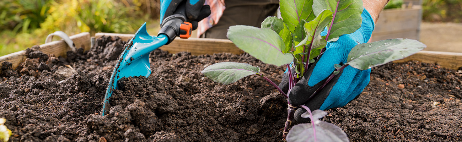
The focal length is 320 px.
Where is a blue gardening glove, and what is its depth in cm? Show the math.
Pixel: (324, 69)
Edge pixels: (295, 118), (374, 23)
Size in pixels = √((374 - 295)² + (118 - 23)²) = 124 px
Physical size ≈ 19.9 cm
Distance = focal length × physical size / size in pixels = 320 × 19.9 / 124 = 51.4 cm
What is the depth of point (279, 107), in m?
0.617
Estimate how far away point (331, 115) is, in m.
0.612
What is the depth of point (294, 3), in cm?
49.3
